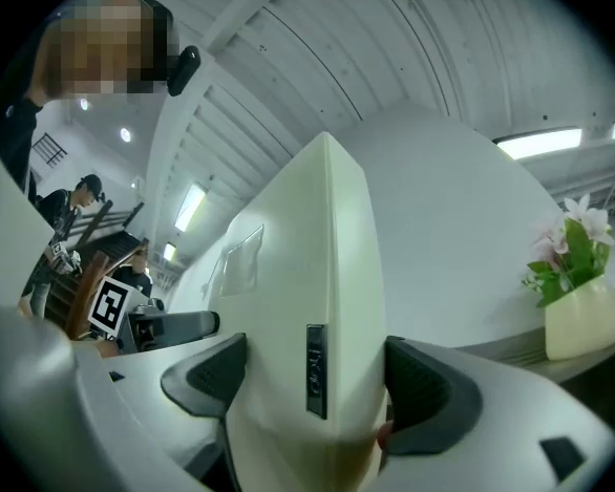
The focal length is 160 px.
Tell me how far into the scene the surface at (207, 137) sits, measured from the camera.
1.45 m from the camera.

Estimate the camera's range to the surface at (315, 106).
That's 1.12 m.

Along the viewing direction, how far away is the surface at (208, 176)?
About 1.89 m.

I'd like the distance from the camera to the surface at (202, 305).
The surface at (202, 305) sits about 1.28 m away.

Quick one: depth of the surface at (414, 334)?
About 0.28 m.

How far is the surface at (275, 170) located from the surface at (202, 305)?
About 1.58 m, straight-line.

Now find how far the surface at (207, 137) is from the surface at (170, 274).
I get 5.45 m.

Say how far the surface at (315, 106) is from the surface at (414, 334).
Roughly 1.63 m.

